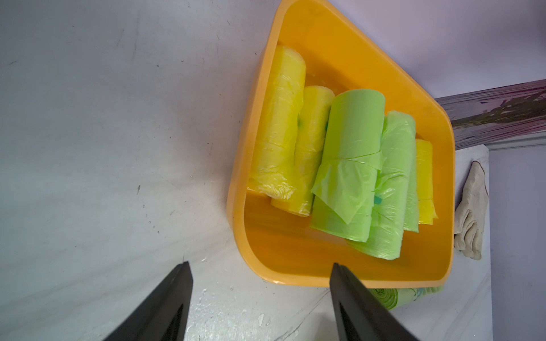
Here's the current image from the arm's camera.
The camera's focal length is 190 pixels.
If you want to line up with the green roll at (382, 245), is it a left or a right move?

Right.

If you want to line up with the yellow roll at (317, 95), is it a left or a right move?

Right.

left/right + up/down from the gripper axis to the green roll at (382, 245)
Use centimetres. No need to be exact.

Right 11 cm; down 5 cm.

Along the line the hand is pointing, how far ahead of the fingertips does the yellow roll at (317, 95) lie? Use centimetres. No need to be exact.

15 cm.

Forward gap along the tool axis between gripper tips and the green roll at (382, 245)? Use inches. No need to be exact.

3 in.

